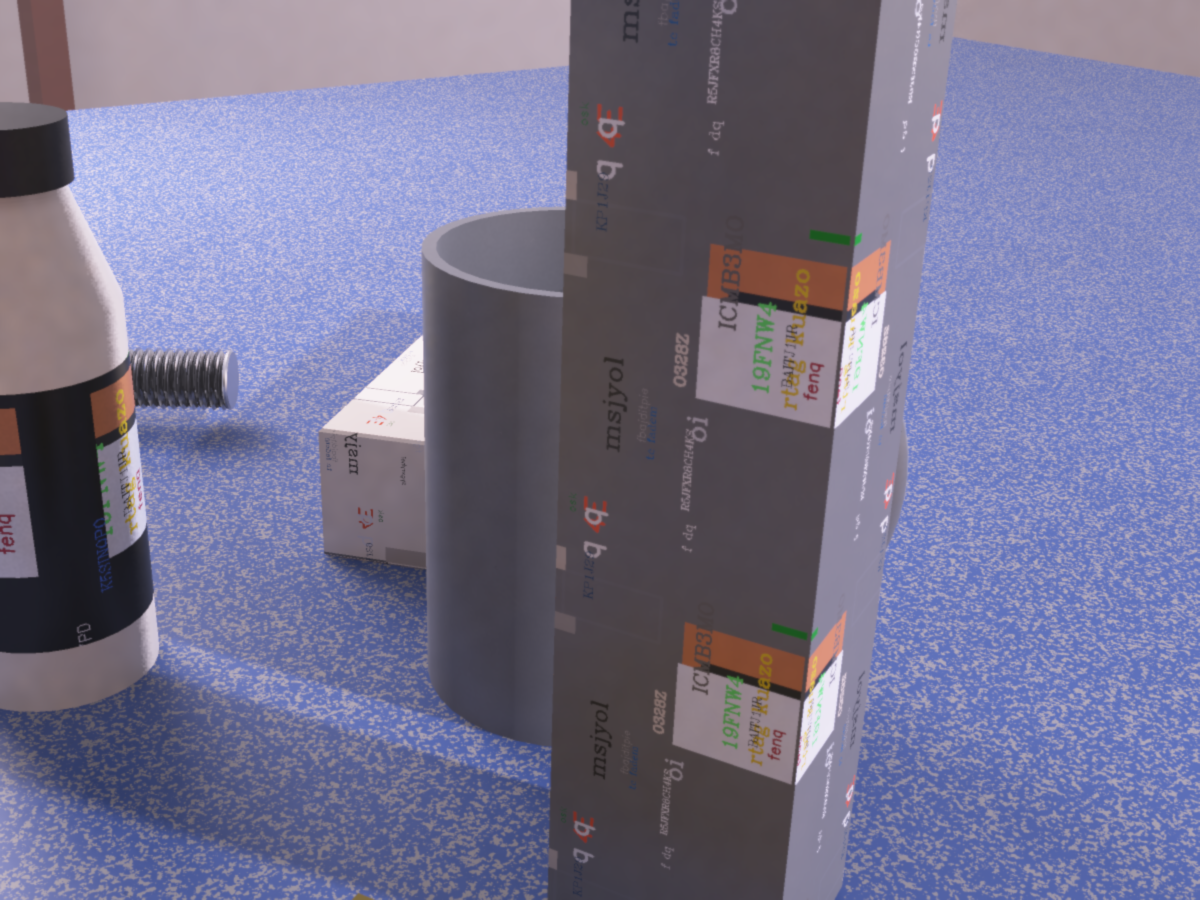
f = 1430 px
Give me the range from the camera to the surface at x=529, y=701. Use centimeters.
30.8

Give me the range from the camera to the surface at x=420, y=640. Use centimeters.
34.9

Give me the range from the camera to the surface at x=359, y=97. Use centimeters.
100.4

Give me the range from the camera to the surface at x=698, y=833. Use centimeters.
23.6

Give me the range from the camera to the surface at x=525, y=306. Use centimeters.
27.2

